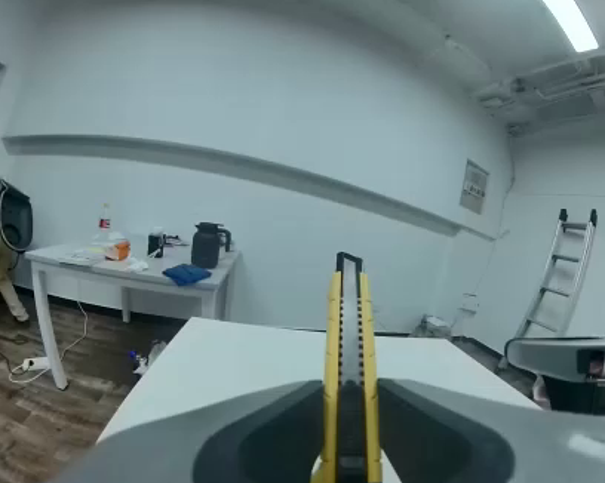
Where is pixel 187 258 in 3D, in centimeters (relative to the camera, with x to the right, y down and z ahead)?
(-64.1, 8.4, 121.7)

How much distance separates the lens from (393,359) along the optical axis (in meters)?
0.47

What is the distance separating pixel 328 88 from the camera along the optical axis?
1.69 meters

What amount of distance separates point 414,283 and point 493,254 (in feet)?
4.05

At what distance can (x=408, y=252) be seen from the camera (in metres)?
2.05

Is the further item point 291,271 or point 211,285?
point 291,271

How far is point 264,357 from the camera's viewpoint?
424 mm

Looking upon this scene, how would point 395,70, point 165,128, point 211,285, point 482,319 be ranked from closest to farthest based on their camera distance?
point 211,285, point 165,128, point 395,70, point 482,319

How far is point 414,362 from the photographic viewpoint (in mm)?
459

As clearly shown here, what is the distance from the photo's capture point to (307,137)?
5.614 feet

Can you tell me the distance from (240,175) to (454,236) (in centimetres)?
221.2

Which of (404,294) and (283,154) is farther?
(404,294)

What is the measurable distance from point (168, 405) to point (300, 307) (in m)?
1.72

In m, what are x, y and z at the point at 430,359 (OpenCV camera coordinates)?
(0.331, 0.310, 0.475)

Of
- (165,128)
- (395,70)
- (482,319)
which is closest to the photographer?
(165,128)

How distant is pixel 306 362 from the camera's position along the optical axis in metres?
0.43

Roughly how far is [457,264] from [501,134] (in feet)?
6.03

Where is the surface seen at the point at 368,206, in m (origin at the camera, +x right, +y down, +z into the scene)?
(0.575, -0.318, 1.923)

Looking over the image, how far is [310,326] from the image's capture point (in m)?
1.98

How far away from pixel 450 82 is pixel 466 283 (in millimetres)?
2340

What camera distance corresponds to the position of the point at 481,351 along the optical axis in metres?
1.96

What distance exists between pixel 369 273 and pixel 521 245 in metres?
1.87

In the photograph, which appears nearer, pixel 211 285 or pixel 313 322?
pixel 211 285
